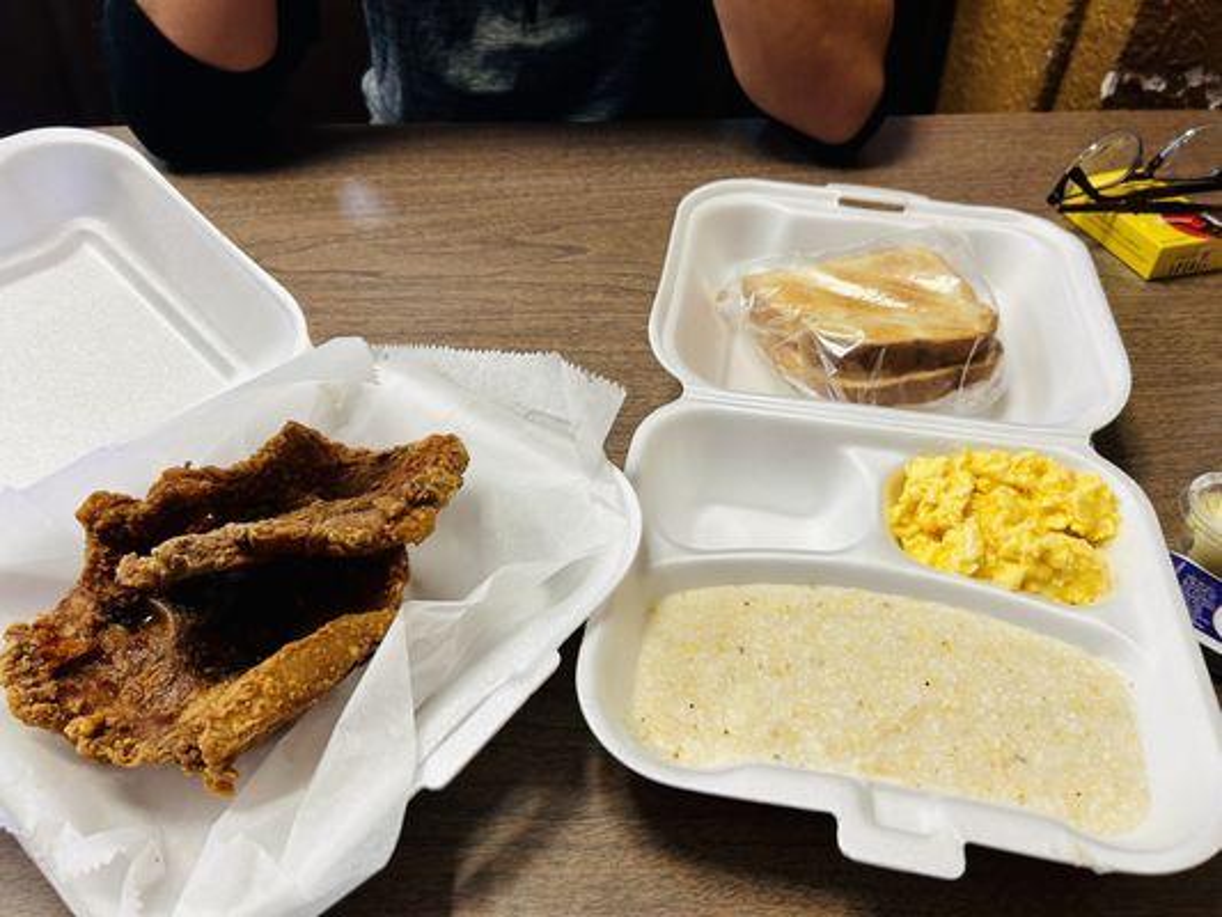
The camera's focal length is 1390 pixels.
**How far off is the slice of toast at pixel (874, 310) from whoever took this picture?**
The depth is 64.2cm.

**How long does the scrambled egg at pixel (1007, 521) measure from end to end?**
8.6cm.

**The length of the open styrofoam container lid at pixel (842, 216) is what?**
It's 22.2cm long.

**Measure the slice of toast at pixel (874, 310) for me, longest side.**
Roughly 11.7cm.

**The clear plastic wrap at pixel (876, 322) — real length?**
My estimate is 13.1cm.

